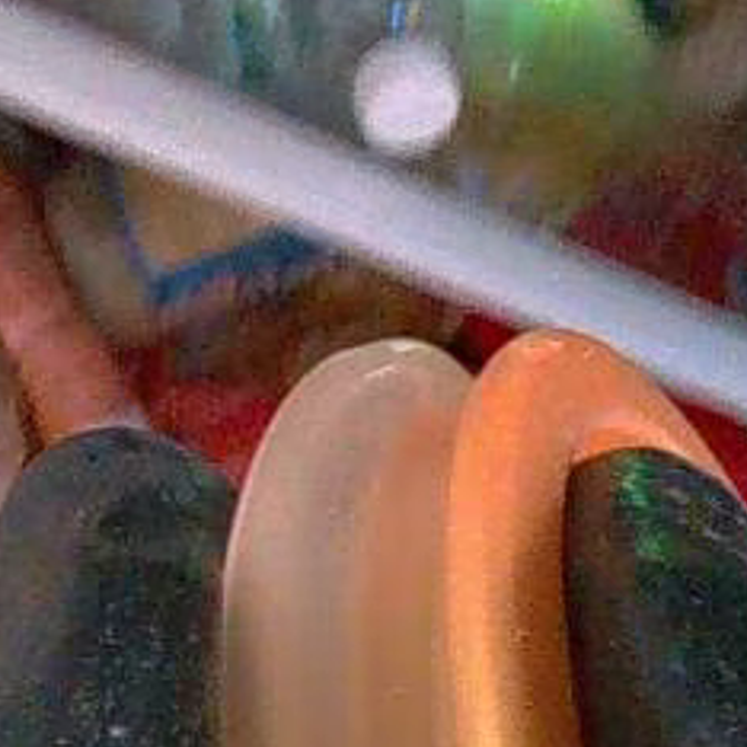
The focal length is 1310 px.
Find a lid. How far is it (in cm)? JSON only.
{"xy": [410, 90], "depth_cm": 37.4}
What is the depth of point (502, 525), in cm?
8.2
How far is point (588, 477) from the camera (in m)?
0.084
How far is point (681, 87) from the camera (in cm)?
56.5
